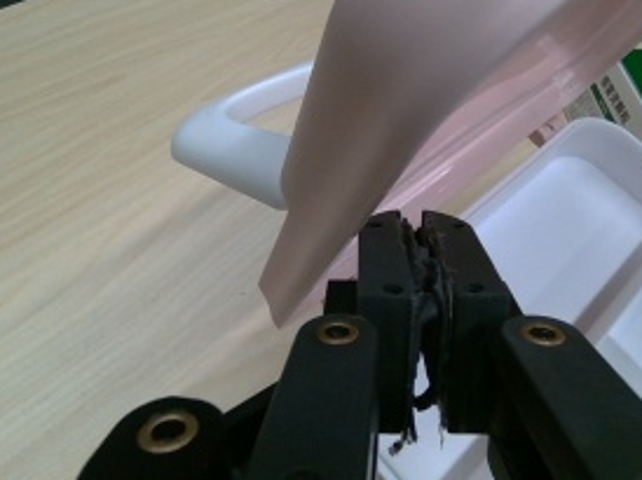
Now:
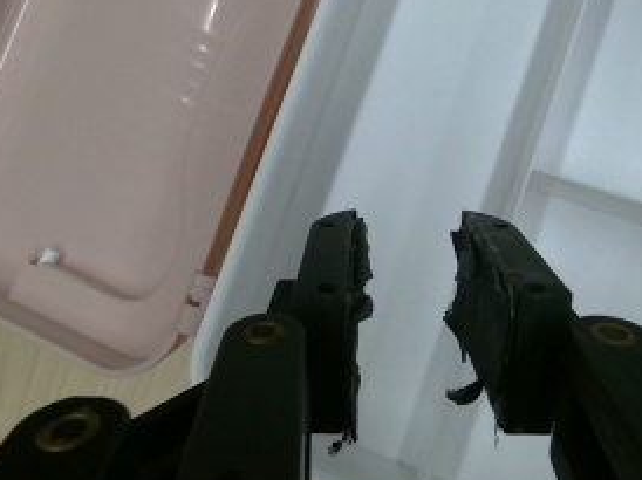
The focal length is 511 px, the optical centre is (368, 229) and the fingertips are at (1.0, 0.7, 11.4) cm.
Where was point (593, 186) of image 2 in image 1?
[630, 356]
